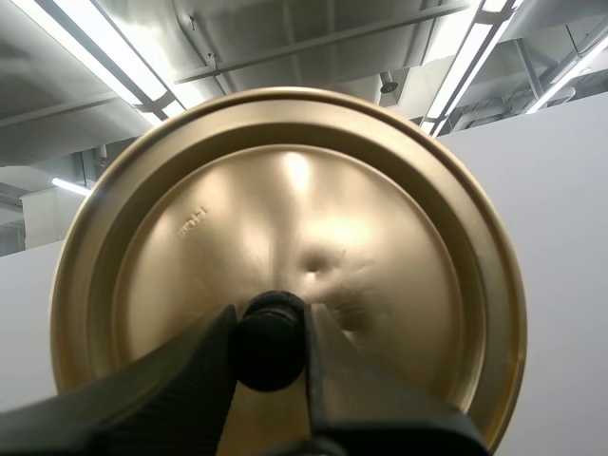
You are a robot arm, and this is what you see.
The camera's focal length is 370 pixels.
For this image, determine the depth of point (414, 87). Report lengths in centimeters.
290.9 cm
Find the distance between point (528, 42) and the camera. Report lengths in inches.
123.6 in
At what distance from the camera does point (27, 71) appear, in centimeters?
189.9 cm
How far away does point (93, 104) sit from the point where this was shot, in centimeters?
218.6 cm
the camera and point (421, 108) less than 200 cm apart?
no
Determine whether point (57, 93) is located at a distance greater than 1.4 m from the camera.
yes
